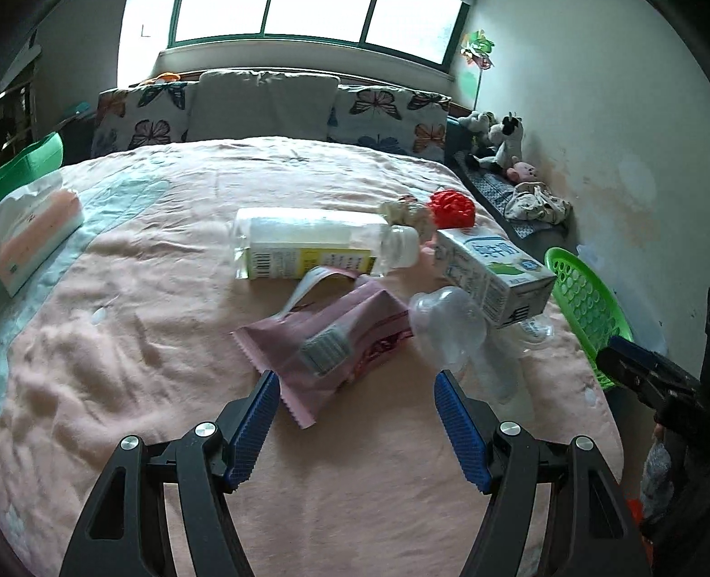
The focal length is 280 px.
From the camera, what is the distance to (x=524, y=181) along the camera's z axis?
39.89 inches

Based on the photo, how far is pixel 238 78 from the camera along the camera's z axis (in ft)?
2.648

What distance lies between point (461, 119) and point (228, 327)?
151.1cm

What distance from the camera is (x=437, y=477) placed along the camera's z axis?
14.0 centimetres

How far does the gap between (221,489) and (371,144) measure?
119.7 cm

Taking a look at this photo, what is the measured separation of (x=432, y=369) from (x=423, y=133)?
118.9 centimetres

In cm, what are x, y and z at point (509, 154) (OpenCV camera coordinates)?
(73.0, -64.9, 106.8)

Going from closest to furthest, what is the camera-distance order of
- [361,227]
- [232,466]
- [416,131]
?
[232,466] < [361,227] < [416,131]

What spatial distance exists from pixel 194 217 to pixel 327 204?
0.160m

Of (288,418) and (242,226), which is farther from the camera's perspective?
(242,226)

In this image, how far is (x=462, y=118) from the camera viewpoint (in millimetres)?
1195

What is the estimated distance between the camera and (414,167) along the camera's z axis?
523 mm

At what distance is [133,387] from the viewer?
13.4 cm

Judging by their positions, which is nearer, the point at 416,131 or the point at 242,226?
the point at 242,226

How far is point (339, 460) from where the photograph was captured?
0.140 metres

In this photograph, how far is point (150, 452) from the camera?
0.059 meters

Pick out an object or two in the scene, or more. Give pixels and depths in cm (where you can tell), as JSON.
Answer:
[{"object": "crumpled clear plastic bottle", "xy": [451, 330]}, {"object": "white milk carton", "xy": [492, 276], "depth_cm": 19.3}, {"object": "pink bedspread", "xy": [129, 358], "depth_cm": 14.7}, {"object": "red pom-pom", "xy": [451, 207], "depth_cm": 26.4}, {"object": "pink snack wrapper", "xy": [329, 339], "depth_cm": 16.6}, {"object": "yellow label", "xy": [310, 251], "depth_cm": 21.1}]

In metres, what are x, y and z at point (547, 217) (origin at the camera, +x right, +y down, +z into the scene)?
(0.738, -0.286, 0.865)
